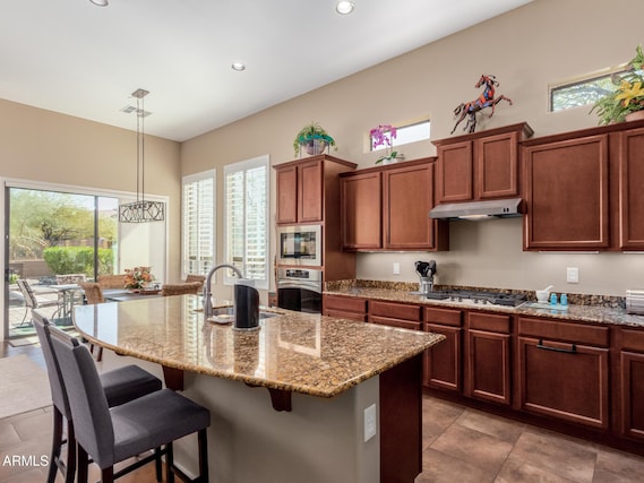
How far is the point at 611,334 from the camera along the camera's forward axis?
2358 mm

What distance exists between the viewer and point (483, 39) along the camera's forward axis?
137 inches

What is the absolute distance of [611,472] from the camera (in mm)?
2189

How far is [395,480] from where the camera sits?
168 centimetres

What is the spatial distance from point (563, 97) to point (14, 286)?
7300 millimetres

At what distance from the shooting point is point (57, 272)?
588 cm

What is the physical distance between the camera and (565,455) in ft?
7.78

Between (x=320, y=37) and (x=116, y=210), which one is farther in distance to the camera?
(x=116, y=210)

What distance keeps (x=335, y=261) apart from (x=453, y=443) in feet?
7.26

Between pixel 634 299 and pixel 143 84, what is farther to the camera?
pixel 143 84

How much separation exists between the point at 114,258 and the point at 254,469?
5.88 m

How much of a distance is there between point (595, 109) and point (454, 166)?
114cm

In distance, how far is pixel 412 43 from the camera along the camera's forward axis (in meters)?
3.85

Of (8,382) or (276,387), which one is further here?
(8,382)

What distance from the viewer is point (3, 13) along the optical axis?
3367mm

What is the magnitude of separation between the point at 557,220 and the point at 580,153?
0.52 m

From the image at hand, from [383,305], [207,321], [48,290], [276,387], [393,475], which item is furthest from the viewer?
[48,290]

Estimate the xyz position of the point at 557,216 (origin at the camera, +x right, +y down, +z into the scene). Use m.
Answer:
(1.85, -0.20, 2.80)

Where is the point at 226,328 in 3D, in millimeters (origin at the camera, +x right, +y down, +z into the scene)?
(-527, 485, 2017)

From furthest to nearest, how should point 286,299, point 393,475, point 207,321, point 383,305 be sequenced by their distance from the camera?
point 286,299, point 383,305, point 207,321, point 393,475

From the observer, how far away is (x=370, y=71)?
4.38 m

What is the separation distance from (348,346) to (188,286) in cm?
349

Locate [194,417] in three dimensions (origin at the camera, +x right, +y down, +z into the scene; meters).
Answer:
(-0.57, 0.79, 1.63)
